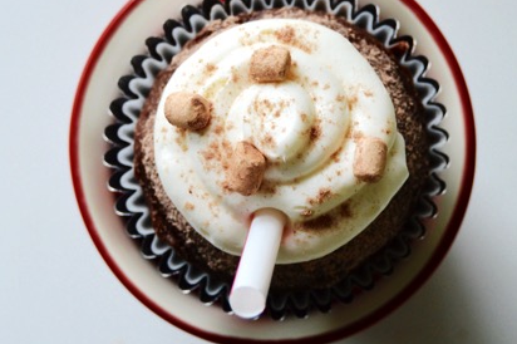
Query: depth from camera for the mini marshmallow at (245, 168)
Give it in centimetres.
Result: 24.9 centimetres.
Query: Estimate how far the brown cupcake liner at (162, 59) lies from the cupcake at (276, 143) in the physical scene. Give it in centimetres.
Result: 4.7 centimetres.
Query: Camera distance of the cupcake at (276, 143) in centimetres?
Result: 25.5 centimetres.
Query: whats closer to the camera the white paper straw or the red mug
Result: The white paper straw.
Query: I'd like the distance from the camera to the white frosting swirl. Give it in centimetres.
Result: 25.5 centimetres.
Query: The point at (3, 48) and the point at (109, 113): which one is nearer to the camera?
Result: The point at (109, 113).
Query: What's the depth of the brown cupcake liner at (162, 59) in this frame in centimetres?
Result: 29.0 centimetres.
